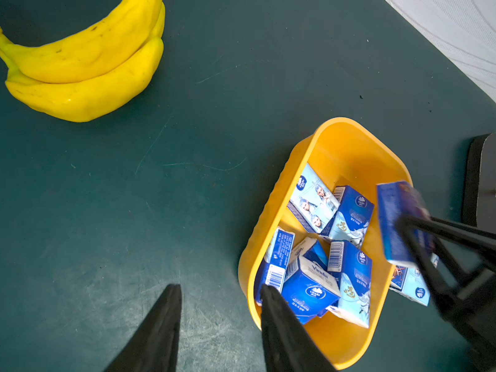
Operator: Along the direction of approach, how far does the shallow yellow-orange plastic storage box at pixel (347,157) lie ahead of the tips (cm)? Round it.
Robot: 22 centimeters in the pointing direction.
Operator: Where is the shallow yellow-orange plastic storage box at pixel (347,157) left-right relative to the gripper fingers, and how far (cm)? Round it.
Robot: From here, 18 centimeters right.
